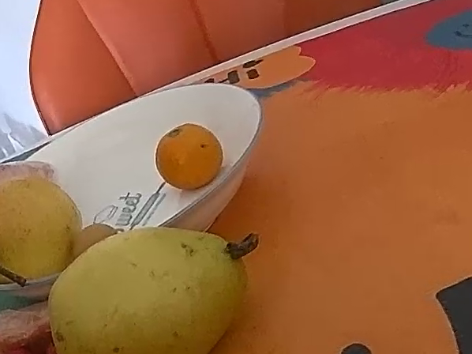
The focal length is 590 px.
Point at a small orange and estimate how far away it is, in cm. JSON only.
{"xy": [186, 156], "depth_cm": 33.2}
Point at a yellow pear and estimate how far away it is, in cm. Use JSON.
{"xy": [143, 306], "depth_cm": 20.2}
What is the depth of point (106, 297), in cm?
20.4
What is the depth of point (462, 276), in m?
0.211
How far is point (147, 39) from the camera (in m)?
0.777
